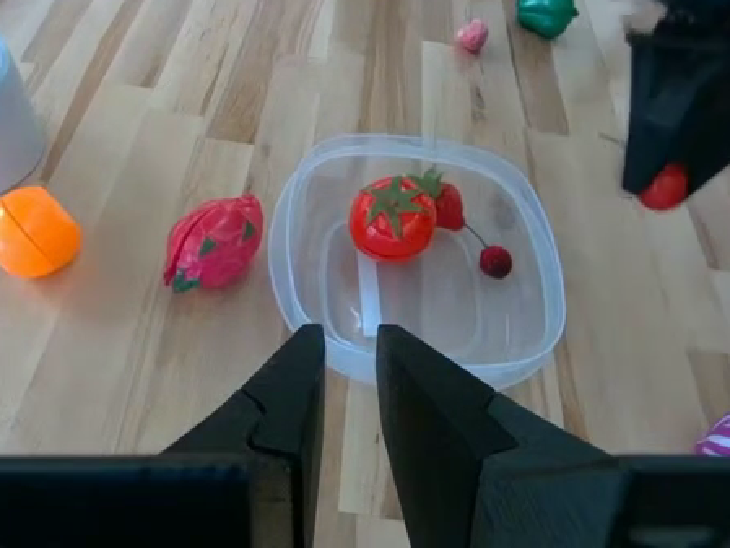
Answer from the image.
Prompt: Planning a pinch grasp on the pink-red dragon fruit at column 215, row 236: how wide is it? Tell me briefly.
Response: 0.055 meters

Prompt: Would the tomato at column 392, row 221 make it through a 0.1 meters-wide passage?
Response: yes

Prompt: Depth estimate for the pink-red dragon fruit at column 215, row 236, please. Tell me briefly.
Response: Looks like 0.302 meters.

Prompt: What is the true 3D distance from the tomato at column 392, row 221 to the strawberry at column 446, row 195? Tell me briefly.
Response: Close to 0.050 meters.

